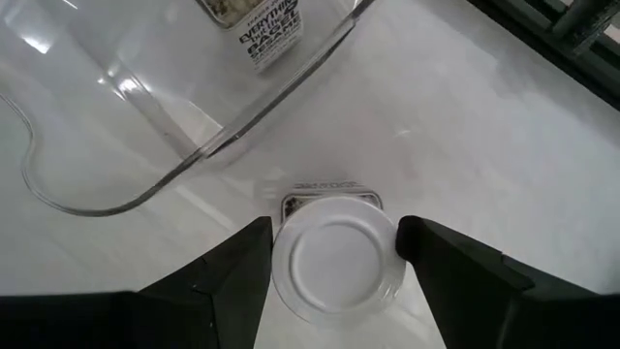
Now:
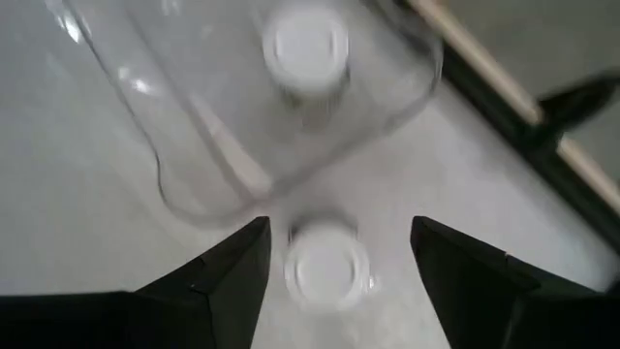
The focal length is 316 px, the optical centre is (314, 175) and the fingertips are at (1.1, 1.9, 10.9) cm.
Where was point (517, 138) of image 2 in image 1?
[546, 30]
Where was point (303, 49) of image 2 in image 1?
out of view
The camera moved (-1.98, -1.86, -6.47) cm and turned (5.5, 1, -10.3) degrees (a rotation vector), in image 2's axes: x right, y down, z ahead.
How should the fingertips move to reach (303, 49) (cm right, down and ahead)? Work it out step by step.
Same point in image 1: out of view, so can't triangulate
Depth by eye ≈ 16.0 cm
Right of the camera = (x - centre x) · depth / focal length = (303 - 314) · 16.0 / 316 = -0.6 cm
Down from the camera = (y - centre y) · depth / focal length = (49 - 175) · 16.0 / 316 = -6.4 cm
Offset = (right, down, depth) - fingertips = (-0.6, -6.4, 16.0) - (1.1, 1.9, 10.9) = (-1.7, -8.3, 5.1) cm
Would the fingertips close on that exact spot? no
